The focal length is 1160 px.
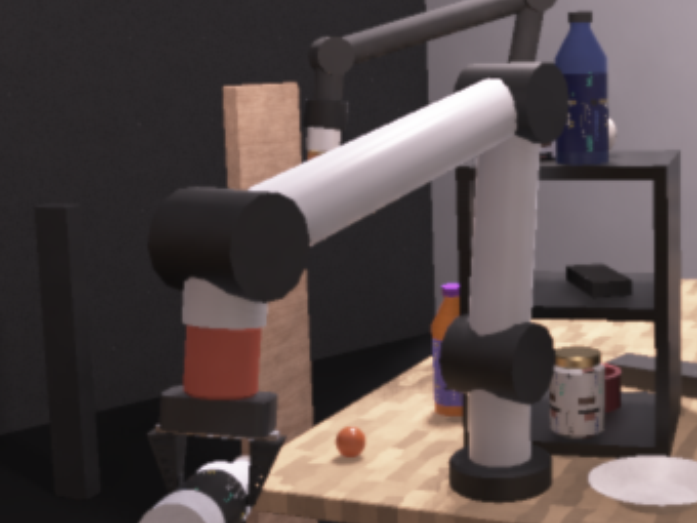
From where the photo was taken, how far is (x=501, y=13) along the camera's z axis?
188.7 cm

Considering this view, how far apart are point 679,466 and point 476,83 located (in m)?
0.52

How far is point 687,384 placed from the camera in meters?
1.69

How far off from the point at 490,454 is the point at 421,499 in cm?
9.6

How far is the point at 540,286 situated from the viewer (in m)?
1.58

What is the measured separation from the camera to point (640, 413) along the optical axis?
5.157 ft

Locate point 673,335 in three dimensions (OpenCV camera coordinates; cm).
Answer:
(42.1, 9.7, 147.9)

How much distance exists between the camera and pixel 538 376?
1.34 meters

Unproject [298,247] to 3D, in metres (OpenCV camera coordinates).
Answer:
(-0.043, -0.013, 1.018)

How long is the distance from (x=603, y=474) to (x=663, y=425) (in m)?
0.12

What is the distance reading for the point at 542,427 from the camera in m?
1.54

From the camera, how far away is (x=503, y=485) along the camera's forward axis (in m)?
1.32

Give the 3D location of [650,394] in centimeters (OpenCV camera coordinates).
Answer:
(43.6, 19.4, 165.4)

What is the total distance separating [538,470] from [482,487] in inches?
2.64

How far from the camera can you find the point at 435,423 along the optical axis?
1639mm

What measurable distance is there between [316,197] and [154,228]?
145mm

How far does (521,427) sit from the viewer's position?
1.35 meters
